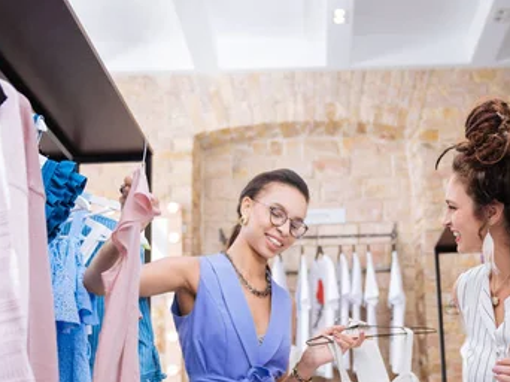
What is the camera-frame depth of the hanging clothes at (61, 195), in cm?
163.7
